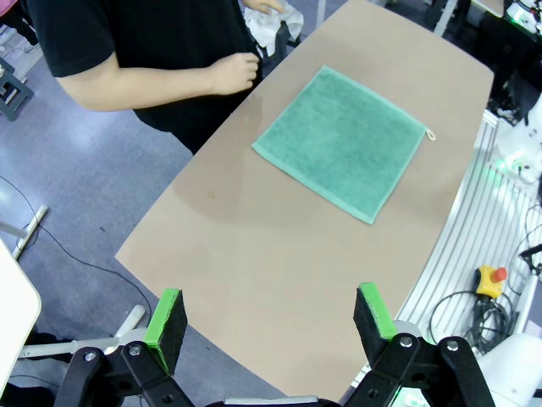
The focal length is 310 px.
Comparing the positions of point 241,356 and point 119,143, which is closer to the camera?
point 241,356

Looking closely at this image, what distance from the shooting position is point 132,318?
1.450 metres

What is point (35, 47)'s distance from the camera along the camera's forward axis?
7.687ft

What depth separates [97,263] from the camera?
157.4 centimetres

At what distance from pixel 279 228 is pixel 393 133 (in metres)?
0.392

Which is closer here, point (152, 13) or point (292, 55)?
point (152, 13)

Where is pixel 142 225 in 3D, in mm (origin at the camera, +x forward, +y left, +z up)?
(692, 305, -38)

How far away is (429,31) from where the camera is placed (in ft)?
2.905

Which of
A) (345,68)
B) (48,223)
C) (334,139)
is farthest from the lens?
(48,223)

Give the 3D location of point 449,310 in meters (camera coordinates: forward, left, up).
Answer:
(0.722, -0.498, -0.282)

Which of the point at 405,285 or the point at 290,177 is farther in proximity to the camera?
the point at 290,177

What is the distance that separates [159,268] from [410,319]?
646 millimetres

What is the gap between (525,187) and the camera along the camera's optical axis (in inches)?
32.13

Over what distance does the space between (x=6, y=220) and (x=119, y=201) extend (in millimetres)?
1080

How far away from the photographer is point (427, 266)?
30.25 inches

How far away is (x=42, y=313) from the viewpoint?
58.31 inches

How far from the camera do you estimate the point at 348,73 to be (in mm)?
813

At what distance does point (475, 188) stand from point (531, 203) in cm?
27.2

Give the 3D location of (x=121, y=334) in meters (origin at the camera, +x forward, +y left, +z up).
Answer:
(1.426, 0.799, -0.673)

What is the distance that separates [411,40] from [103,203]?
1.791 meters

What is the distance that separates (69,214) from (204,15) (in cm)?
166.0

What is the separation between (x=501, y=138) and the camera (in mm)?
857

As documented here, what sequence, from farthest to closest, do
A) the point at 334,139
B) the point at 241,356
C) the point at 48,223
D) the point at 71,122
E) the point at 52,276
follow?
the point at 71,122, the point at 48,223, the point at 52,276, the point at 334,139, the point at 241,356
